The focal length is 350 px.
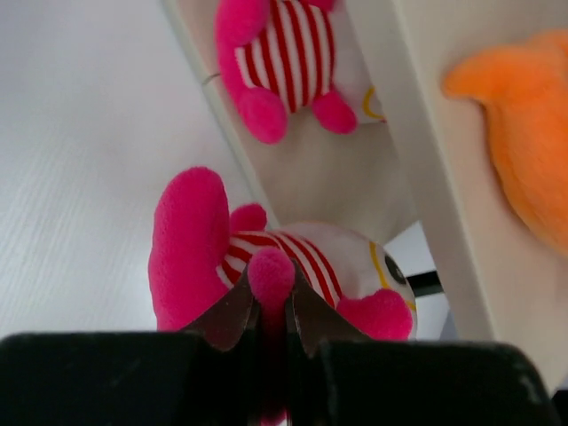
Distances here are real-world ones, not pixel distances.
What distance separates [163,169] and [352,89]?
175 mm

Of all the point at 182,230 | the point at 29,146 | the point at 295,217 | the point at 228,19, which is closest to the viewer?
the point at 182,230

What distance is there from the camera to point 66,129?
0.894 ft

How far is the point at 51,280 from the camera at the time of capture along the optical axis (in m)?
0.278

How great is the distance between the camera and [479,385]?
0.104ft

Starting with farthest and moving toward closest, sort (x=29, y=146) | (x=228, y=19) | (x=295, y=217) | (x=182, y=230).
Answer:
(x=295, y=217), (x=29, y=146), (x=228, y=19), (x=182, y=230)

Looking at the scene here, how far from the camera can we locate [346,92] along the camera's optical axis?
0.933 ft

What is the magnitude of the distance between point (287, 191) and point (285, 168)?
2.2cm

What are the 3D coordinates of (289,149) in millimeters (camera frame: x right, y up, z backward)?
(6, 63, -330)

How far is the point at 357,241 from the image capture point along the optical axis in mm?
169

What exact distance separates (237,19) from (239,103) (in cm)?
5.8

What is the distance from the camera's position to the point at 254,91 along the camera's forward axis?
257mm

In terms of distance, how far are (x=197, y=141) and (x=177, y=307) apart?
0.224 metres

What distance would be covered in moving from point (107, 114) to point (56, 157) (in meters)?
0.052

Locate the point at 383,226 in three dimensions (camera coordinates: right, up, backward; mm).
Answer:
(113, -12, -393)

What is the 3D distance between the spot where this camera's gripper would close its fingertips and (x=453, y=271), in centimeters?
7.9

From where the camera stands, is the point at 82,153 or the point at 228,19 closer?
the point at 228,19

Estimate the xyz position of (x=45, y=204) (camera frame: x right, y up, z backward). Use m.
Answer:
(-0.188, 0.009, -0.271)

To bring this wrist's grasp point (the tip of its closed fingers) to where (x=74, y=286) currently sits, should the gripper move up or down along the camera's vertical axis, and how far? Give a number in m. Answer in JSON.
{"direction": "down", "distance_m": 0.038}

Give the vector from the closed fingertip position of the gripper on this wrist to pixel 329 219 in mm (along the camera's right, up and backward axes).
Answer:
(51, 16, -209)

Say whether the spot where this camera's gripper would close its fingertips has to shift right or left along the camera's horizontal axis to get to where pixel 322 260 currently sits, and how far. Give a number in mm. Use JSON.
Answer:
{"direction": "right", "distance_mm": 21}

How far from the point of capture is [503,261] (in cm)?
15.3

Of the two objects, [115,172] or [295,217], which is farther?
[295,217]

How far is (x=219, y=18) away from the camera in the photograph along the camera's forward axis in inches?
9.70

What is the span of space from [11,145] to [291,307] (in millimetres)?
277

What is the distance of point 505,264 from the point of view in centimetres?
15.4

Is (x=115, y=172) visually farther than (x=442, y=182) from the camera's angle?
Yes
